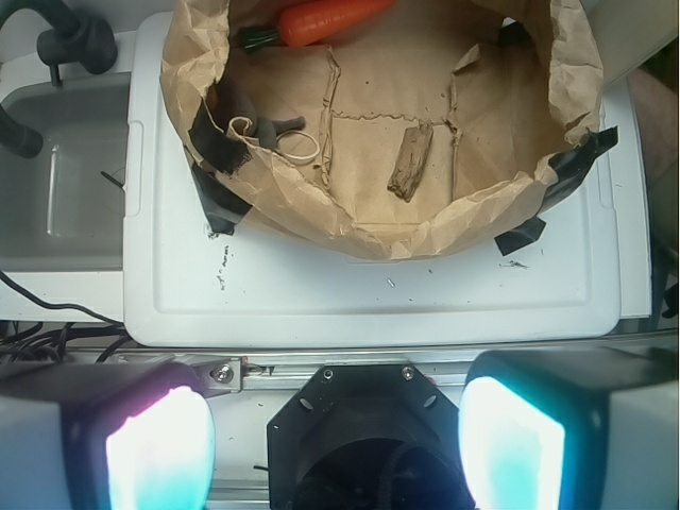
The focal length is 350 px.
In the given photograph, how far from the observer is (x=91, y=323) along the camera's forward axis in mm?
303

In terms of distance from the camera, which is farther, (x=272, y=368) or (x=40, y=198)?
(x=40, y=198)

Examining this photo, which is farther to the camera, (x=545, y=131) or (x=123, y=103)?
(x=123, y=103)

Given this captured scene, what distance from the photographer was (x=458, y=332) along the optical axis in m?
0.282

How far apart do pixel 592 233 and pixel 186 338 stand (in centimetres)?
35.3

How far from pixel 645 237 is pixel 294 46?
343mm

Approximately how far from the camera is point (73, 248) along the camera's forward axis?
34.3 centimetres

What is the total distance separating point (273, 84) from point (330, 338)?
0.725ft

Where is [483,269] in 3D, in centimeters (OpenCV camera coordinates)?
(13.2, 0.8, 28.5)

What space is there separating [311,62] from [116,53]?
19.0cm

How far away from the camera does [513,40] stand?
10.93 inches

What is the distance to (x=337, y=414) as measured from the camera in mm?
245

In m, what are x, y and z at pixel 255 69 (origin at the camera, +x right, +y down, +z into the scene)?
(-0.059, -0.166, 0.299)

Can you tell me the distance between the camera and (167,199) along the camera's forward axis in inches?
11.66

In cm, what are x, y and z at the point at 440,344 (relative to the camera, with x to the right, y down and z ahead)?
(9.6, 6.9, 28.4)

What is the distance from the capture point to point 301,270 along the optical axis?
0.289m

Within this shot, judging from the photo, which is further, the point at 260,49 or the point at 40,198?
the point at 40,198

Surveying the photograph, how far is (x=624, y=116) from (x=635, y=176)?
0.187 feet

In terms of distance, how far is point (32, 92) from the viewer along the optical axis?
32.7cm

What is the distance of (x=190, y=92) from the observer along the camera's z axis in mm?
171

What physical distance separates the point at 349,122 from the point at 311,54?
69 mm
